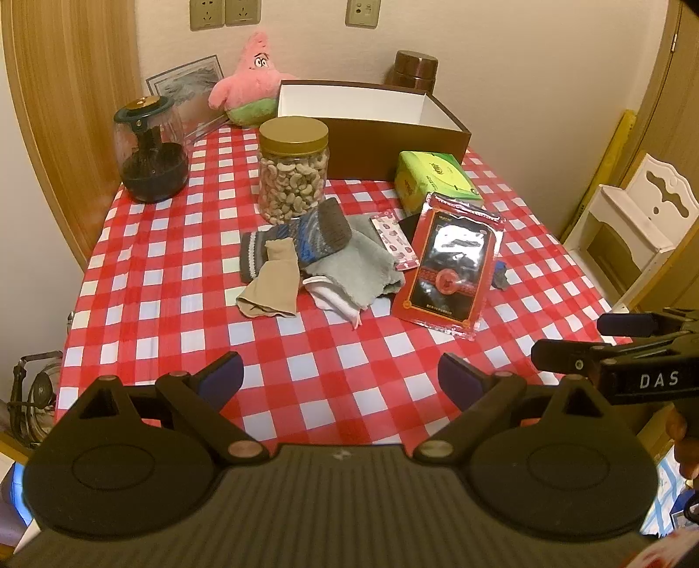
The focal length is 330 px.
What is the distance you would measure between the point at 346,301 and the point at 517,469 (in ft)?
1.017

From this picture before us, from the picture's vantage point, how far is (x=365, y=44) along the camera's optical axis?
0.698 metres

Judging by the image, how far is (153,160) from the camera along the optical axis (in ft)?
1.372

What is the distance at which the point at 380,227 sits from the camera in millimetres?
403

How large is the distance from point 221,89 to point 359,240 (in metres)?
0.510

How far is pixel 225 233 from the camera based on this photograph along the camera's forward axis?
0.450 m

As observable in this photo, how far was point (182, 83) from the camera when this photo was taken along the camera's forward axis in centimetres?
54.4

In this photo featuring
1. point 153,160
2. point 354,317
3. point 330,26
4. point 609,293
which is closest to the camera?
point 354,317

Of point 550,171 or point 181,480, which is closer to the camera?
point 181,480

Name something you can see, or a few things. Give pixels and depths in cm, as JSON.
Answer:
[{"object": "checked tablecloth", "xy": [175, 245], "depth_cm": 42.4}]

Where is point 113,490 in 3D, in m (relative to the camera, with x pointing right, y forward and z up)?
(-0.041, 0.038, -0.038)

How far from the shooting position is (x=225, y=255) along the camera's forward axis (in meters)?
0.422

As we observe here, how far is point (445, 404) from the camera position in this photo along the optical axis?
306mm

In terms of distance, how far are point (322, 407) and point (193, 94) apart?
67.1cm

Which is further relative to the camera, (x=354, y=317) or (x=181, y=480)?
(x=354, y=317)

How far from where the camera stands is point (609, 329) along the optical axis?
20.0 centimetres

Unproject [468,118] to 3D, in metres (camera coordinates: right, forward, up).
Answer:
(0.426, 0.945, 0.534)

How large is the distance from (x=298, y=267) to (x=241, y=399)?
161 millimetres
